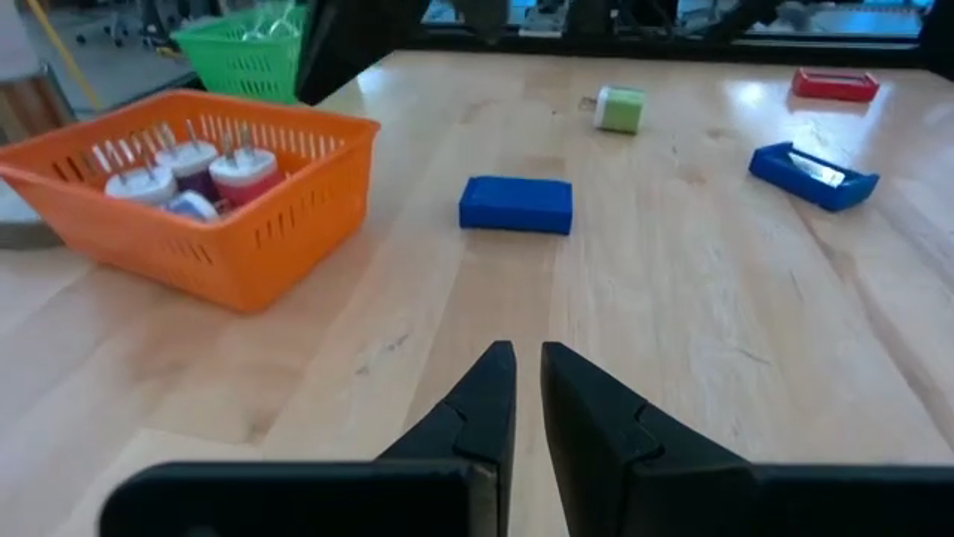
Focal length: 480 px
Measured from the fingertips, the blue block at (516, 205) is 16.2 cm away.
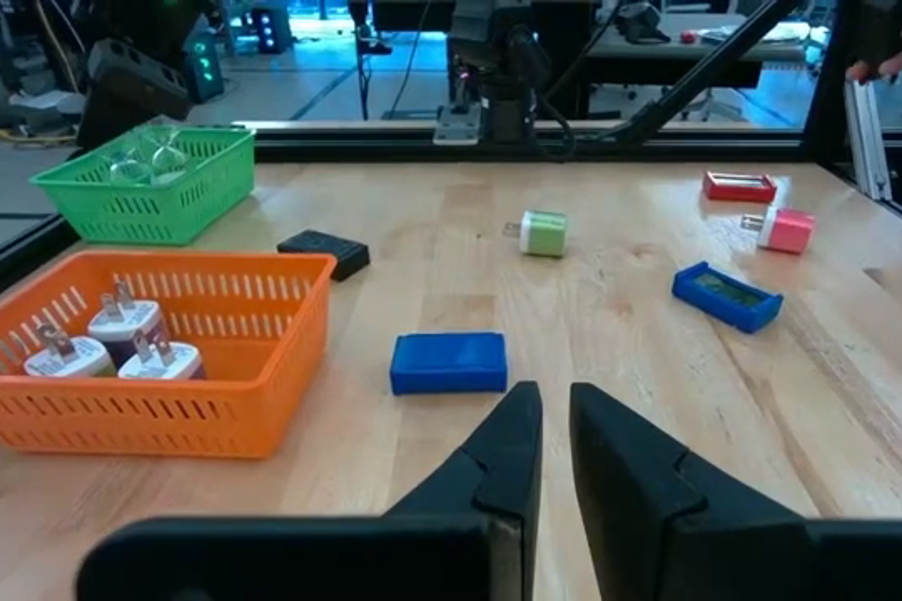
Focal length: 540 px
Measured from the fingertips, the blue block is 18.2 cm away.
